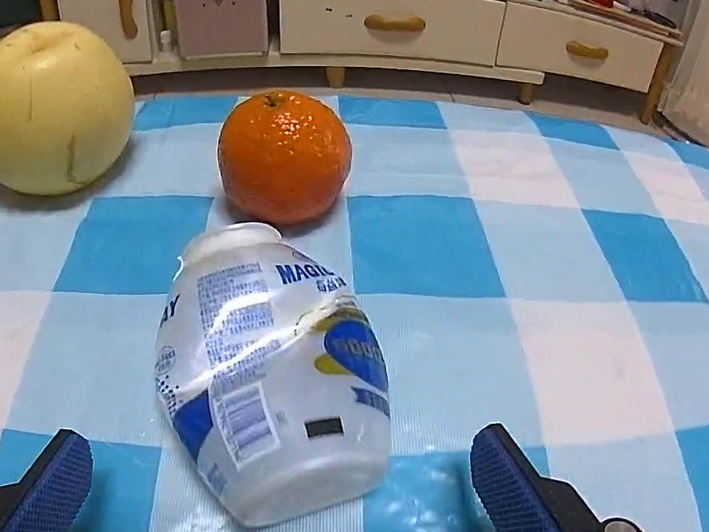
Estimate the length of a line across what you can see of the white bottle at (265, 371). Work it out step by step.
True span ≈ 5.8 cm
Endpoints: (167, 414), (369, 326)
Span in the image = √((369 − 167)² + (414 − 326)²) = 220 px
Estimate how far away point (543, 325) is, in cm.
15.6
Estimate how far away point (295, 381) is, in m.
0.110
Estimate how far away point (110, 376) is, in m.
0.148
